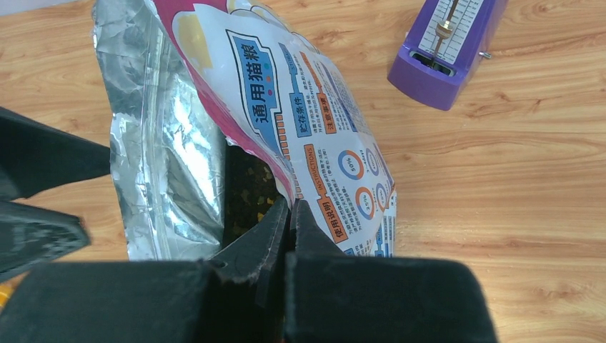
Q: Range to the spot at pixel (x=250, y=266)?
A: It's roughly 0.074 m from the lens.
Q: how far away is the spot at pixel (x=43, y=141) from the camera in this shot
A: About 0.171 m.
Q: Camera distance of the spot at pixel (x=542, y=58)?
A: Maybe 0.382 m.
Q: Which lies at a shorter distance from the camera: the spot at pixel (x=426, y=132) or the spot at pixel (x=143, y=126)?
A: The spot at pixel (x=143, y=126) is the nearer one.
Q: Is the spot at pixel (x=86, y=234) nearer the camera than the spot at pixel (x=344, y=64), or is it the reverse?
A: That would be the spot at pixel (x=86, y=234).
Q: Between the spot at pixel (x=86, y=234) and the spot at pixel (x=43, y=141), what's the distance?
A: Roughly 0.088 m.
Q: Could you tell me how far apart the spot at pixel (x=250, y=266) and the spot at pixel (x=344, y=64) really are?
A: The distance is about 0.412 m.
